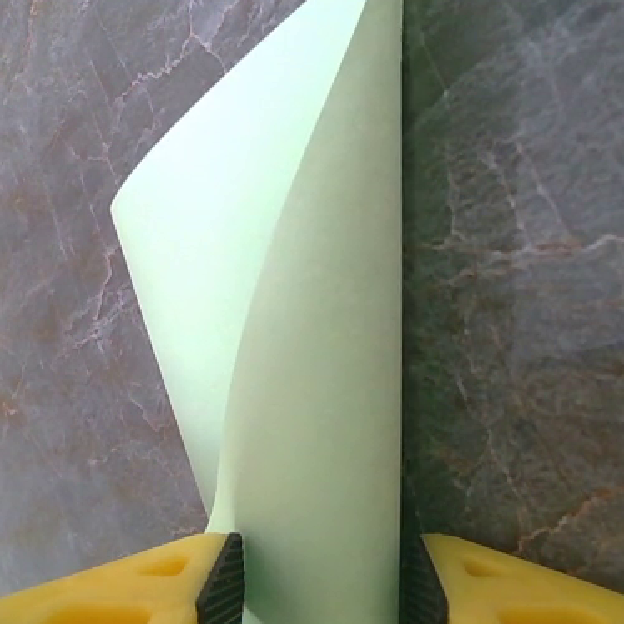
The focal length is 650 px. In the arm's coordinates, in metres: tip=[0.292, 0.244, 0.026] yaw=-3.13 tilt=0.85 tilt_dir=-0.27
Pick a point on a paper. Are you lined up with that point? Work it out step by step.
Paper: at (259, 217)
Going straight down, the gripper lands at: (326, 561)
Gap right in the picture ~ -0.025 m
Gap up in the picture ~ 0.047 m
Picture right, in the arm's axes = (cos(yaw), sin(yaw)) = (cos(-3.13), sin(-3.13)) = (-1.000, -0.012)
Picture up, in the arm's axes = (-sin(yaw), cos(yaw)) = (0.012, -1.000)
Move = gap right * picture right + gap up * picture up = -0.025 * (-1.000, -0.012) + 0.047 * (0.012, -1.000) = (0.026, -0.047) m
New position = tip + move = (0.292, 0.244) + (0.026, -0.047) = (0.318, 0.197) m
Length of the move = sqrt(0.026**2 + (-0.047)**2) = 0.054 m
Lined up (within 0.02 m)? 0.054 >= 0.02, so no
